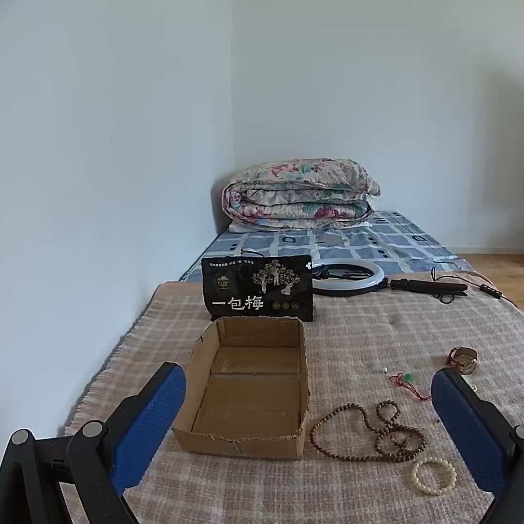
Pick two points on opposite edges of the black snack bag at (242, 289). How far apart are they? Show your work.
True size ≈ 23.7 cm
Edge pixels: (203, 290), (312, 288)
Size in pixels = √((312 − 203)² + (290 − 288)²) = 109 px
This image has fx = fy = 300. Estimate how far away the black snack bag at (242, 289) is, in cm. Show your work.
Depth = focal length × true size / size in pixels = 300 × 23.7 / 109 = 65.2 cm
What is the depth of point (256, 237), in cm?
132.0
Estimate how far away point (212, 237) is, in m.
1.331
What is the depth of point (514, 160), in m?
1.699
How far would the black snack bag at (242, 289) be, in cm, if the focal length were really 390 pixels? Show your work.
Depth = focal length × true size / size in pixels = 390 × 23.7 / 109 = 84.8 cm
